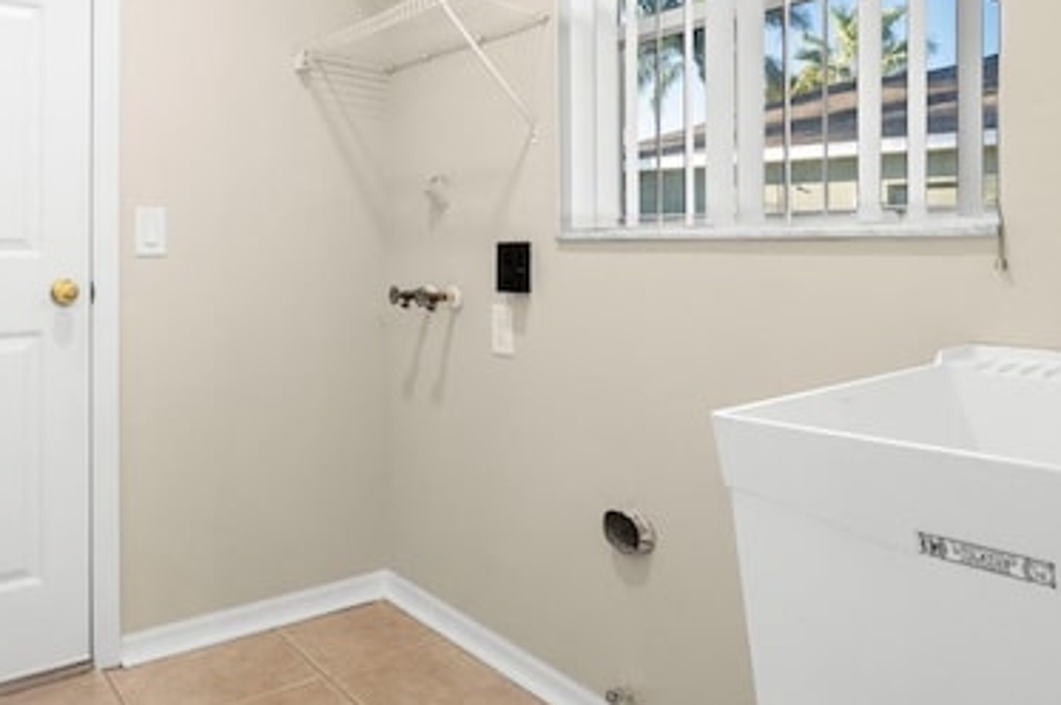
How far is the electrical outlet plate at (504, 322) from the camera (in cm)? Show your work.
Edges: (503, 295), (503, 355)
Actual span ~ 14.9 cm
Span in the image = 355 - 295 = 60 px
Focal length ~ 840 px
Depth = focal length * actual span / span in the image = 840 * 14.9 / 60 = 208.6 cm
